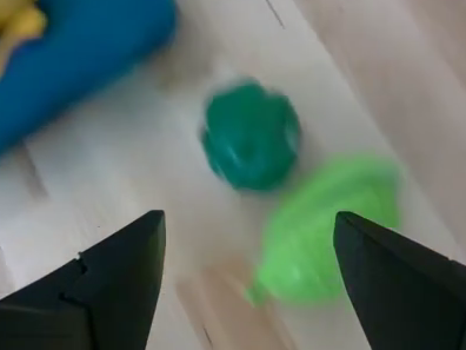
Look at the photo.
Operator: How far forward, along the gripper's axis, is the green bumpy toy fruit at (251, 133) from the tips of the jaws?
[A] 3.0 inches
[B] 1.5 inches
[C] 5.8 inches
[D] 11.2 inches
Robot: A
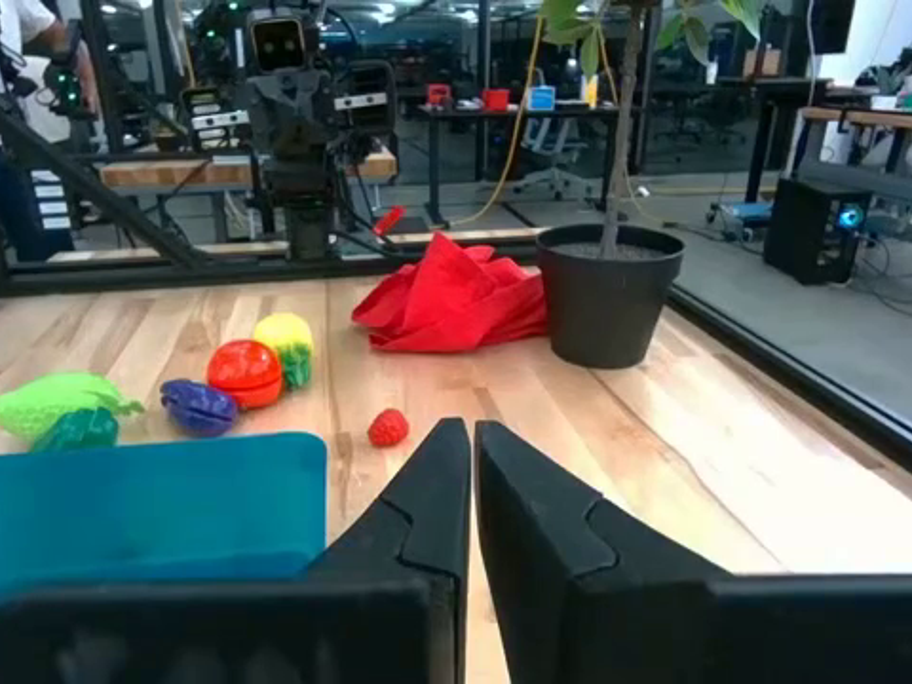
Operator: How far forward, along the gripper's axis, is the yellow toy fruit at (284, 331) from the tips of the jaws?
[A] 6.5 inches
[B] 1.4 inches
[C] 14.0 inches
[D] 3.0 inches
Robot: C
